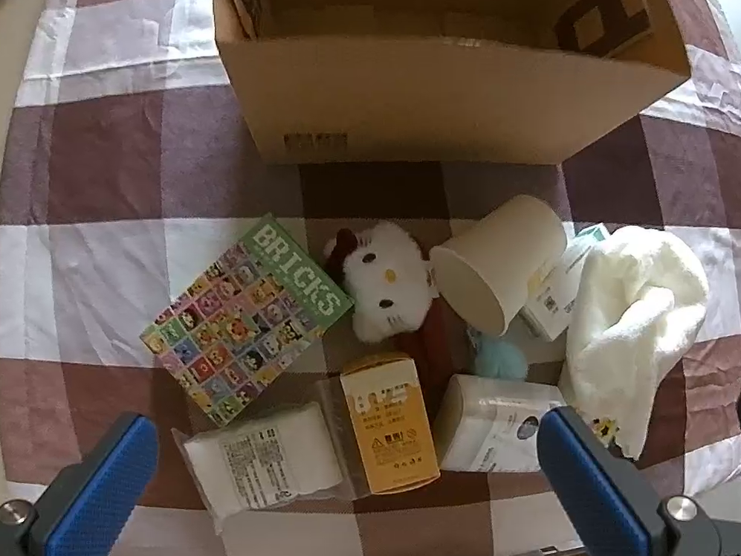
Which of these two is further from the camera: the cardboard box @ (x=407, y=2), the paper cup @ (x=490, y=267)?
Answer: cardboard box
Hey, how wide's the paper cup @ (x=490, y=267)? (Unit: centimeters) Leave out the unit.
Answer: 5.6
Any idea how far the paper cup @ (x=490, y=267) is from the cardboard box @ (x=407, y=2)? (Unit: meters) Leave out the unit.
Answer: 0.230
